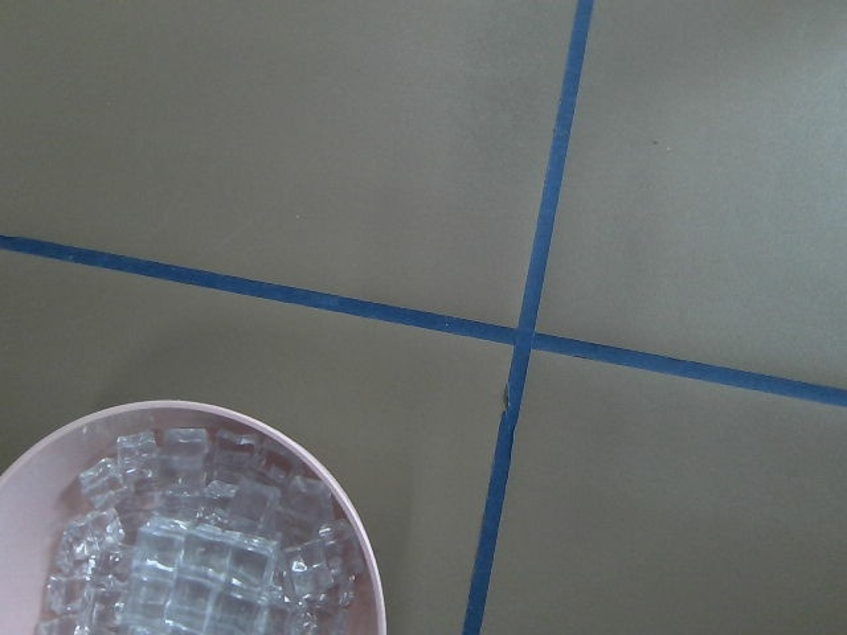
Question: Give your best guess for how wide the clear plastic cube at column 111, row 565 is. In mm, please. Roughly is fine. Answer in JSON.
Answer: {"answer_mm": 21}

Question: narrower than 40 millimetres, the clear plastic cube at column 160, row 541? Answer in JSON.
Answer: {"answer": true}

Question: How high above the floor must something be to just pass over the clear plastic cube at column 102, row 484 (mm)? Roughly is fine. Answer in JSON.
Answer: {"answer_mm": 54}

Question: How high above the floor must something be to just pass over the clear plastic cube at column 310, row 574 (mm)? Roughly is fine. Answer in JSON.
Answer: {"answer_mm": 53}

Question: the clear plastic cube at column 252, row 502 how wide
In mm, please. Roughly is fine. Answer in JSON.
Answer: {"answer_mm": 21}

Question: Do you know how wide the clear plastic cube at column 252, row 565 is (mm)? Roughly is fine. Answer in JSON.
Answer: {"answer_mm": 22}

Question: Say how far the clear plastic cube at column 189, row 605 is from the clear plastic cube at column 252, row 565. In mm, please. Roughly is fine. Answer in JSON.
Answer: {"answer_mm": 36}

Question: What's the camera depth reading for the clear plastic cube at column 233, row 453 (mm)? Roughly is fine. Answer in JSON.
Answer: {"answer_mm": 328}

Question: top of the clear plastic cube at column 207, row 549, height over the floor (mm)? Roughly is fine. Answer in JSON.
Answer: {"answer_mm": 57}

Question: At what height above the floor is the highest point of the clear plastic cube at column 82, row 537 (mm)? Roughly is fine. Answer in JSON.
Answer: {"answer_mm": 50}

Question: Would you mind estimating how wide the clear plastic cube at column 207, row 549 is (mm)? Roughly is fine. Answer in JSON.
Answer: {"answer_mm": 23}

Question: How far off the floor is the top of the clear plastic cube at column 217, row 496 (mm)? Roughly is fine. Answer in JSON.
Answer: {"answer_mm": 51}

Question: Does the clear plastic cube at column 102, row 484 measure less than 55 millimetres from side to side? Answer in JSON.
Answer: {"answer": true}

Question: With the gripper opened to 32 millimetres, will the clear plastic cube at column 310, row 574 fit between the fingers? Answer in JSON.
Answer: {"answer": true}

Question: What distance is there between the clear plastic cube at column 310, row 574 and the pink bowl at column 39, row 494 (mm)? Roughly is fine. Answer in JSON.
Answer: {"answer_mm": 141}

